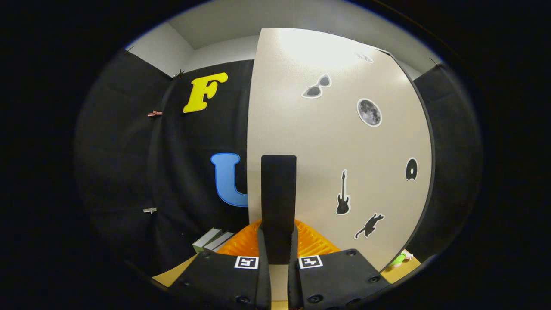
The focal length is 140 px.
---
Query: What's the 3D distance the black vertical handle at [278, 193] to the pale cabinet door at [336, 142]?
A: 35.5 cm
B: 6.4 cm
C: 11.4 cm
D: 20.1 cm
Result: C
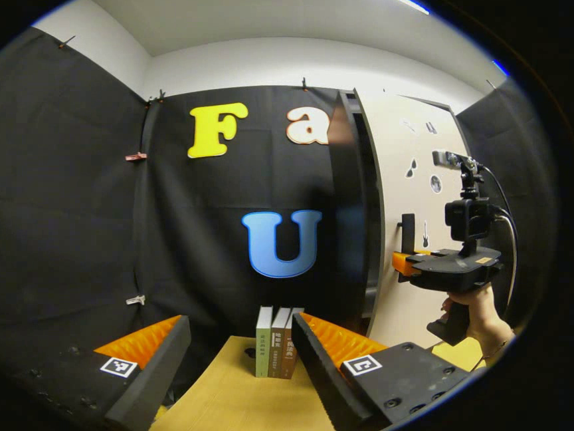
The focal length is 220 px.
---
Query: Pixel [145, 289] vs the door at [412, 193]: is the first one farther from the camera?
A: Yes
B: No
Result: A
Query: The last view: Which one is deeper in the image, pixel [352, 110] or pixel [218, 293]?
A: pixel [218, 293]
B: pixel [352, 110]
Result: A
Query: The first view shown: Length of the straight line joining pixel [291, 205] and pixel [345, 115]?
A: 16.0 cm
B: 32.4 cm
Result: A
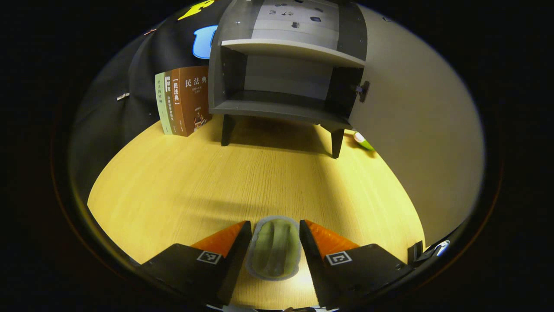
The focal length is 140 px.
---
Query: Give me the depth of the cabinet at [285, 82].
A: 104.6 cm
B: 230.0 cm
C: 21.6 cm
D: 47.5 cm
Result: D
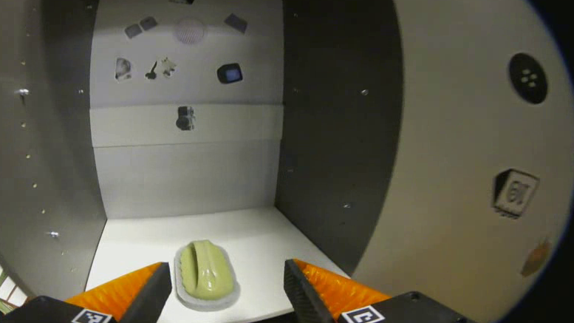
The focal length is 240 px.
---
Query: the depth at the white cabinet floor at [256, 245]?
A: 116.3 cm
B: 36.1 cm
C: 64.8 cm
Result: B
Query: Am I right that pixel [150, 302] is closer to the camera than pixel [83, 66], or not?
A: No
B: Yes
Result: B
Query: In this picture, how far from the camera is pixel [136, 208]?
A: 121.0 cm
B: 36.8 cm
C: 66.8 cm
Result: B
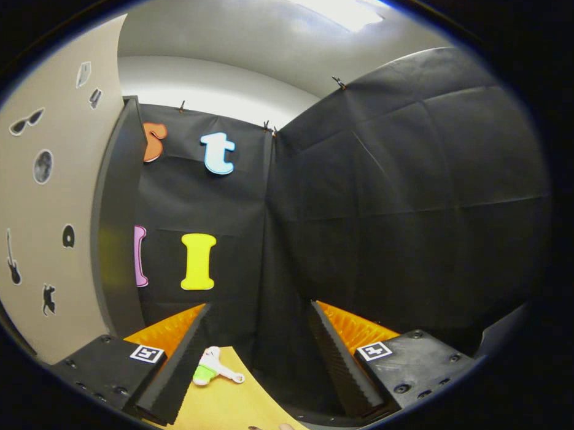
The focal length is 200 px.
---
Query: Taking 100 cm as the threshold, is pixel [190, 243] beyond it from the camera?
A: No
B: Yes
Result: A
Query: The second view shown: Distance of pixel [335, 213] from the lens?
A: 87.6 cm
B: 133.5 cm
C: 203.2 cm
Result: A
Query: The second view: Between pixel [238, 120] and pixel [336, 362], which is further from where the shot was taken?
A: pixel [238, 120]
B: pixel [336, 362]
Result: A
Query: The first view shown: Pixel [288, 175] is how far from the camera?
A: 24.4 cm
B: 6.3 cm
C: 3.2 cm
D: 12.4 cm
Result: D
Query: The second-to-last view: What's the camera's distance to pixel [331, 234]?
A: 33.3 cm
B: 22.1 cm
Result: A
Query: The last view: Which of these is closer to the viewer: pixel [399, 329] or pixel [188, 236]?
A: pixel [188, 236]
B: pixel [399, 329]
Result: B
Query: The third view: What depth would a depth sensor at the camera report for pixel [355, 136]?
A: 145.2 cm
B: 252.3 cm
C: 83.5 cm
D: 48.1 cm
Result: D
